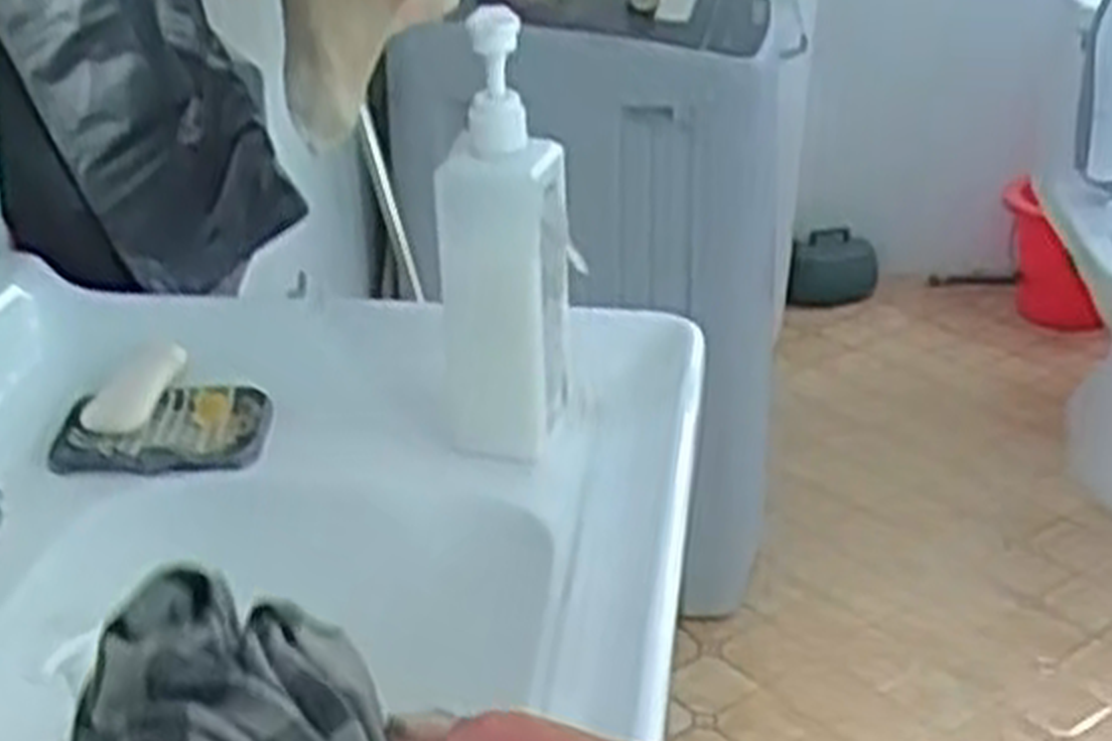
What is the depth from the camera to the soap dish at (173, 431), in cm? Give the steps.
Edge pixels: (53, 439), (270, 424)
Actual span across the view ≈ 12.6 cm
Span in the image = √((270 - 53)² + (439 - 424)²) = 218 px
Focal length ≈ 1530 px
Depth = focal length × actual span / span in the image = 1530 × 12.6 / 218 = 88.4 cm
